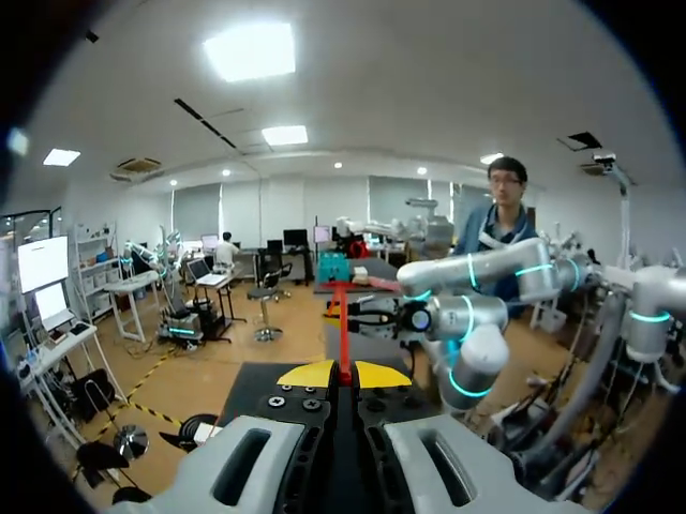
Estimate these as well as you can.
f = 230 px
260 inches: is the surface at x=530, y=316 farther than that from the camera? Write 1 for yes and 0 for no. 0
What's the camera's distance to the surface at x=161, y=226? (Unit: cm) 217.0 centimeters
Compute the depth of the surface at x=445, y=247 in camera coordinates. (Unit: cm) 240.3 centimeters
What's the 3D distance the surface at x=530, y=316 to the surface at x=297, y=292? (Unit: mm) 4229 millimeters
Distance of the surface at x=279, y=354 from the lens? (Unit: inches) 85.7 inches
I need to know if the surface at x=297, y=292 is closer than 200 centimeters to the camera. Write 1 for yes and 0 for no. 0
